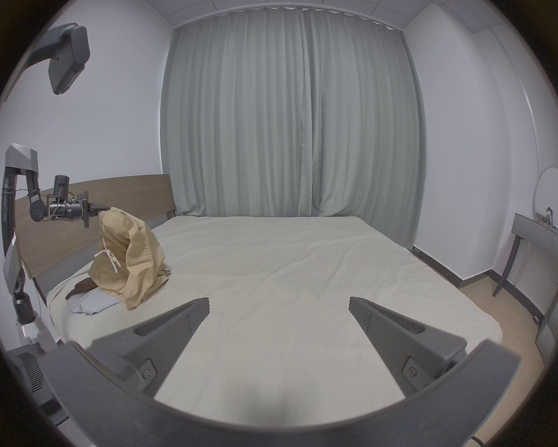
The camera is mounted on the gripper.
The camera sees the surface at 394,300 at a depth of 39.9 cm.
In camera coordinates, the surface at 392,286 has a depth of 46.5 cm.
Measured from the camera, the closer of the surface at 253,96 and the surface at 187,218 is the surface at 253,96.
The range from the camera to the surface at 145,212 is 107.1 cm.
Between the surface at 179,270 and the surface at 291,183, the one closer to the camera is the surface at 179,270.
